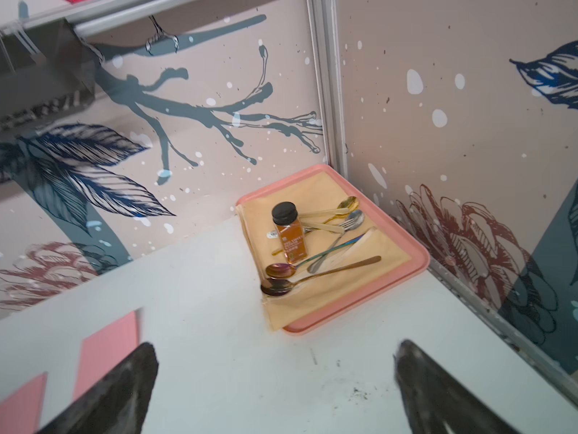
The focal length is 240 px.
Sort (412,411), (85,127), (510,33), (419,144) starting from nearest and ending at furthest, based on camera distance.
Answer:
1. (412,411)
2. (510,33)
3. (419,144)
4. (85,127)

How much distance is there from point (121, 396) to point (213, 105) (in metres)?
0.538

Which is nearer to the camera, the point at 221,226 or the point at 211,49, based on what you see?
the point at 211,49

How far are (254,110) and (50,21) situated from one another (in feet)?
1.151

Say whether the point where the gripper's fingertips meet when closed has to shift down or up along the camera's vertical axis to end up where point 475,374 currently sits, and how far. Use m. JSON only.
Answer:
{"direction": "down", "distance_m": 0.119}

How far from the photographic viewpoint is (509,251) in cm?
33.1

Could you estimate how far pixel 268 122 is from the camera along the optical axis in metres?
0.582

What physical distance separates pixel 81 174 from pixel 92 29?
0.853 ft

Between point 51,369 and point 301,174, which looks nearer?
point 51,369

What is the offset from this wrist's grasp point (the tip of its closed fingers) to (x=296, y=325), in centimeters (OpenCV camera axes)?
(1.6, 10.2, 27.4)

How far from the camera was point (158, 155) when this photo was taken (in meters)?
0.521

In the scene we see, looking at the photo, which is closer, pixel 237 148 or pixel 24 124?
pixel 24 124

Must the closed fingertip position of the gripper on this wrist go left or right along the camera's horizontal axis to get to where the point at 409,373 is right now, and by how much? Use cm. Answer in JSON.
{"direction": "right", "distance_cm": 4.8}

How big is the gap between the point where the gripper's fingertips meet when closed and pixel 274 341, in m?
0.299

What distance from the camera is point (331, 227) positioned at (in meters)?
0.496

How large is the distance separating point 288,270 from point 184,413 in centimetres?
24.1

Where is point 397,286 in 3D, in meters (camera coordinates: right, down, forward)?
(0.167, 0.100, 0.392)

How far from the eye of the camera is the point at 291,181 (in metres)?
0.639

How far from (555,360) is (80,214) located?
0.835 meters

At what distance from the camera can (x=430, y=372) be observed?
8.0cm

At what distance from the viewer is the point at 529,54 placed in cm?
23.6

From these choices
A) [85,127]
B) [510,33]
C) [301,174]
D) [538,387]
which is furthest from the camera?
[301,174]

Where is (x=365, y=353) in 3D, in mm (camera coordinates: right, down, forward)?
(100, 169, 333)

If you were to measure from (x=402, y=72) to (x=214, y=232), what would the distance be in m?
0.467

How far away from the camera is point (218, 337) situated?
387 millimetres

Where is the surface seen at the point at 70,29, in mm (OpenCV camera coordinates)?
(-326, -261, 340)

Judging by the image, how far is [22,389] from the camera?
38.5 cm
